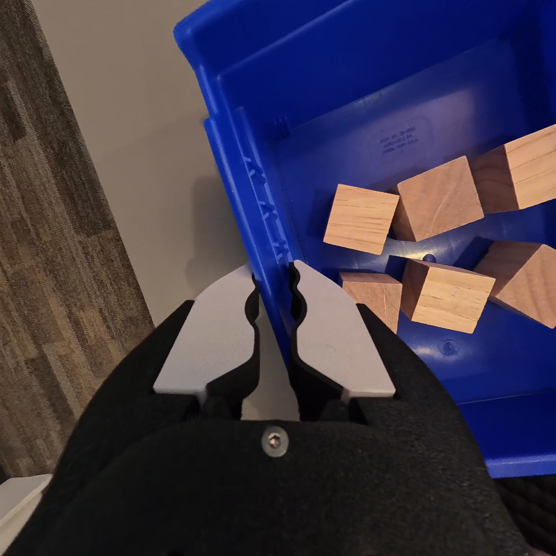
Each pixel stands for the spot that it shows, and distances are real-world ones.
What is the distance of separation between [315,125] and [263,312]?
0.16 metres

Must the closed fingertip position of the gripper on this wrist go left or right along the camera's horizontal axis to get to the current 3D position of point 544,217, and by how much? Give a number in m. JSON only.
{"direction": "right", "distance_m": 0.189}

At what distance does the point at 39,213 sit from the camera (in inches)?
43.91

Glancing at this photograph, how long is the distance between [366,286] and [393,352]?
0.291 feet

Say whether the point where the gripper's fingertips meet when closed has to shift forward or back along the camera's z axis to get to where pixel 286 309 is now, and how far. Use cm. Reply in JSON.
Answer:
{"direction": "back", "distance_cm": 2.0}

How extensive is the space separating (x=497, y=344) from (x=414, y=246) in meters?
0.10

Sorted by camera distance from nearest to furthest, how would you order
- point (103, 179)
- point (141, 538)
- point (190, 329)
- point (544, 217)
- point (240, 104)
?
point (141, 538) → point (190, 329) → point (240, 104) → point (544, 217) → point (103, 179)

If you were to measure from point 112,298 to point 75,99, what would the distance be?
3.748 feet

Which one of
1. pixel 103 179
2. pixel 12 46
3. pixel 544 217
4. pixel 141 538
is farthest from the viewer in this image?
pixel 12 46

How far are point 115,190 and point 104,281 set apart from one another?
3.718 feet

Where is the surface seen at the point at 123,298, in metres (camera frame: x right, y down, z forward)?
(-0.743, 0.101, 1.121)

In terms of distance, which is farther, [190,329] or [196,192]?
[196,192]

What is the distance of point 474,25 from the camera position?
134mm

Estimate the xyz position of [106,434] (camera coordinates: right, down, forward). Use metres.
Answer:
(-0.039, 0.036, 0.053)

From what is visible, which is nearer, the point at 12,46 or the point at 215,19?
the point at 215,19

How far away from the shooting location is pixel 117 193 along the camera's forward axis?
222 mm

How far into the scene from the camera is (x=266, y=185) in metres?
0.15

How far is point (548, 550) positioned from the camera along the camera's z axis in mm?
195

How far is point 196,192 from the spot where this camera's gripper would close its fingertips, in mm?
118

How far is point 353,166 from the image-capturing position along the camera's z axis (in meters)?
0.18

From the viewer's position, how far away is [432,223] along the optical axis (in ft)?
0.47

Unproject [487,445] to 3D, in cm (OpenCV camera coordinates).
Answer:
(15.1, 12.1, 16.9)

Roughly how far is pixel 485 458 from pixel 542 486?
84 millimetres

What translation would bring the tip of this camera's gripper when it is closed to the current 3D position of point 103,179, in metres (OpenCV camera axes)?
(-0.165, -0.086, 0.078)

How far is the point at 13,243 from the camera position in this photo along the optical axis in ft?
3.87

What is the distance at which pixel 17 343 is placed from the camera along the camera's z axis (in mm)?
1310

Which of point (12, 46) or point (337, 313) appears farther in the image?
point (12, 46)
